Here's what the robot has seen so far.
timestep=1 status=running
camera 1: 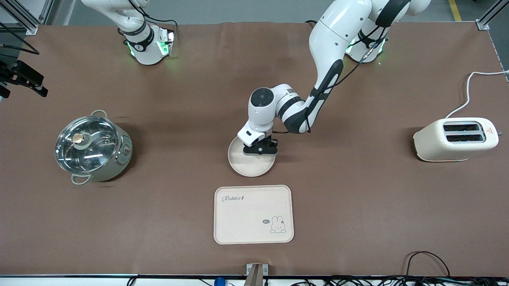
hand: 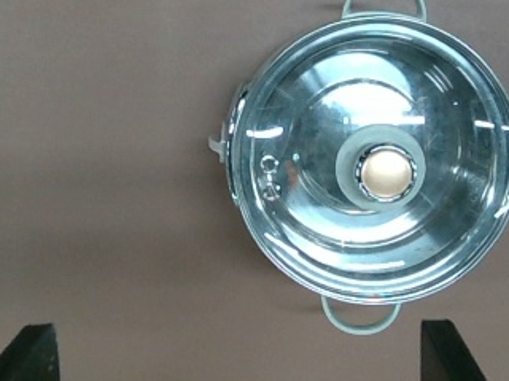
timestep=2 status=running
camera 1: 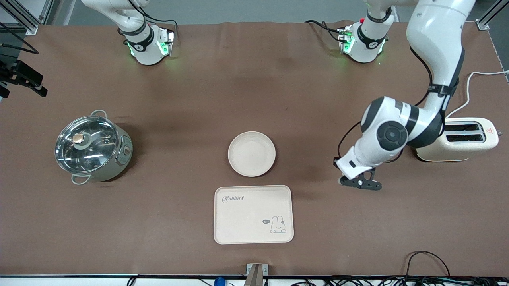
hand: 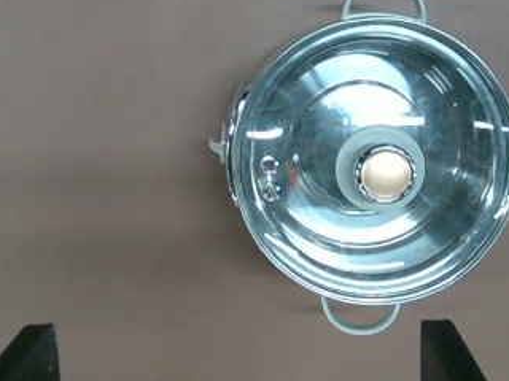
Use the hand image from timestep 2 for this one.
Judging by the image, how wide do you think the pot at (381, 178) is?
The pot at (381, 178) is roughly 0.243 m across.
